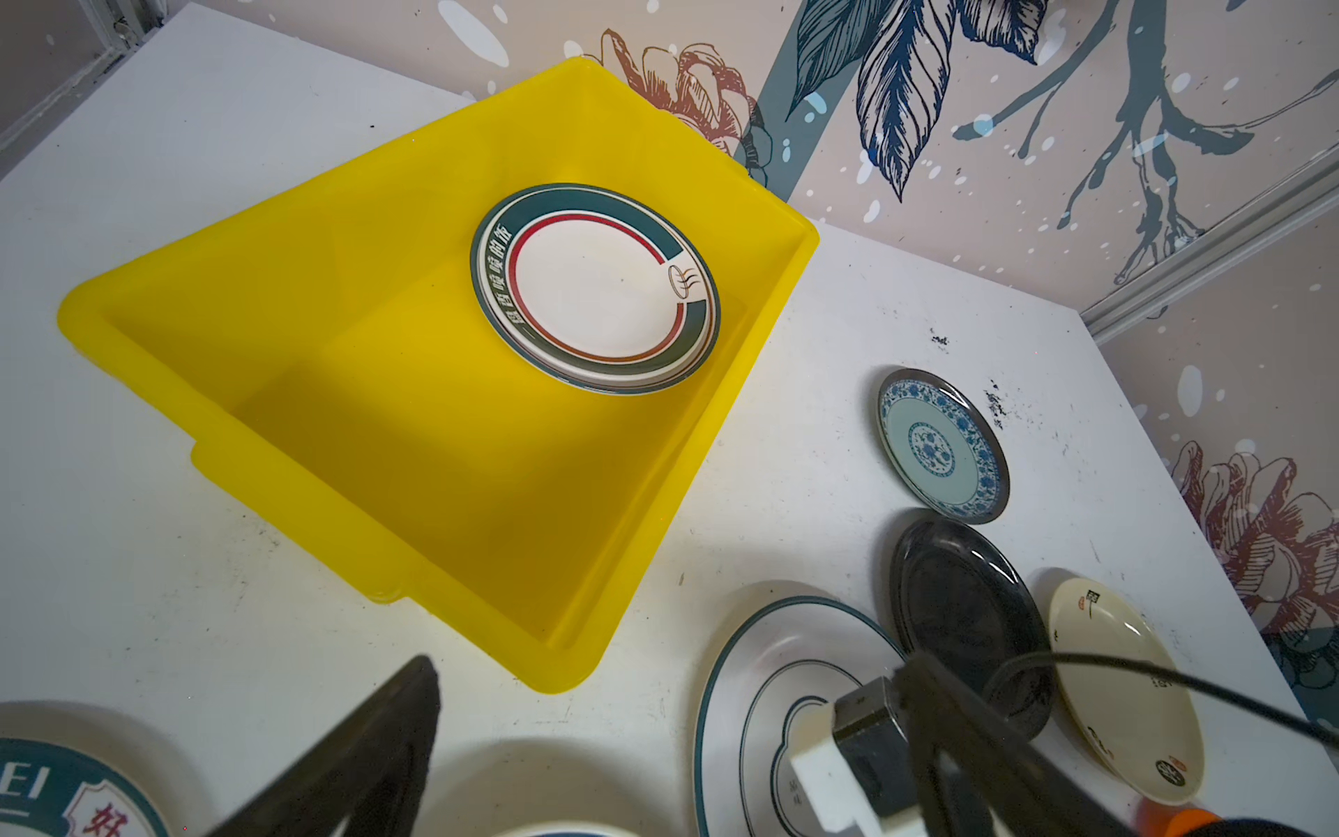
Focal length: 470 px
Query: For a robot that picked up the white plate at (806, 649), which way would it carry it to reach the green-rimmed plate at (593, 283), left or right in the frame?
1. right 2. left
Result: 2
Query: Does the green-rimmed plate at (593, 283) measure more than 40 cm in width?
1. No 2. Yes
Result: 1
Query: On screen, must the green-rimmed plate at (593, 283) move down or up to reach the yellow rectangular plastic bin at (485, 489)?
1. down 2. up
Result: 1
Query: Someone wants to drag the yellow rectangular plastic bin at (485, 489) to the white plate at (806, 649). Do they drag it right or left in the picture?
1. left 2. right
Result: 2
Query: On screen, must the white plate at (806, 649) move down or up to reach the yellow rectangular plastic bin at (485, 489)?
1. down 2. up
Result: 2
